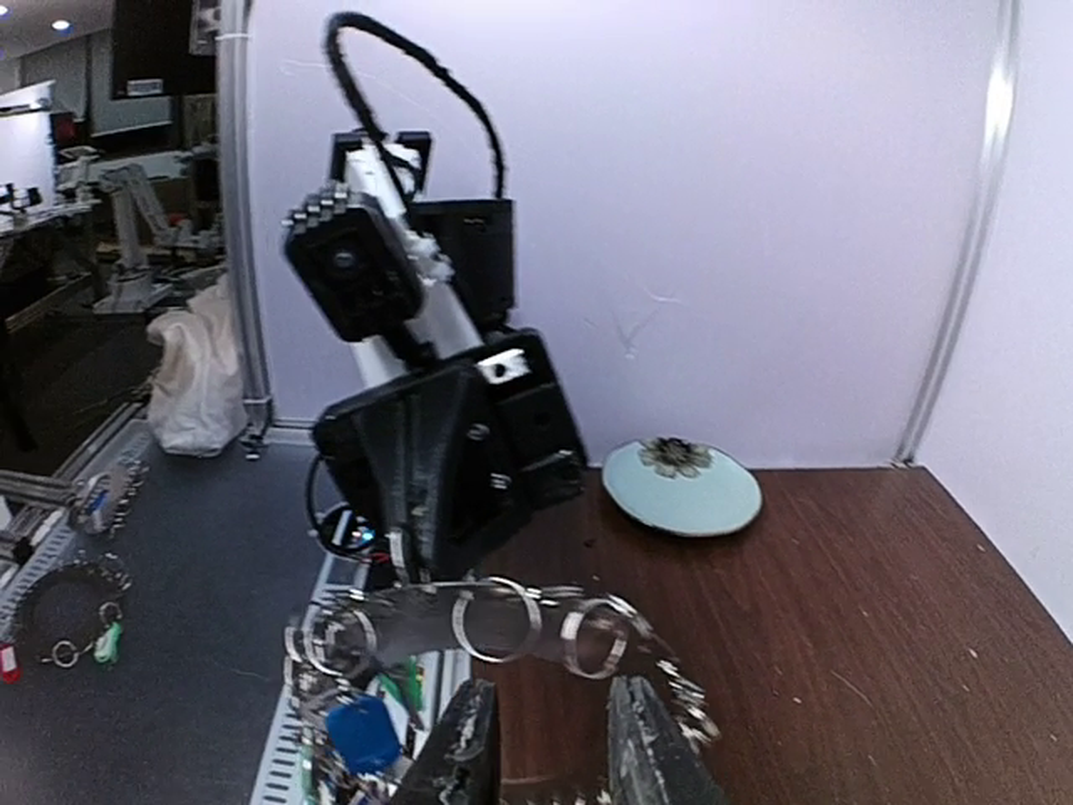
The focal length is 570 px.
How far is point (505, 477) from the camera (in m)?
0.206
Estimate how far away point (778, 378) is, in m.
0.773
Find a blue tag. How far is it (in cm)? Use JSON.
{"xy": [357, 733], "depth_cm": 15.0}
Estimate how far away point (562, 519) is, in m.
0.638
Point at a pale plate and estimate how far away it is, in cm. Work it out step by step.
Position in the image: (679, 483)
Edge pixels: (602, 468), (761, 508)
Apparent size = sqrt((761 - 602)**2 + (508 - 468)**2) = 164 px
True size ~ 20.2 cm
Distance = focal length * true size / apparent size = 570 * 20.2 / 164 = 70.2 cm
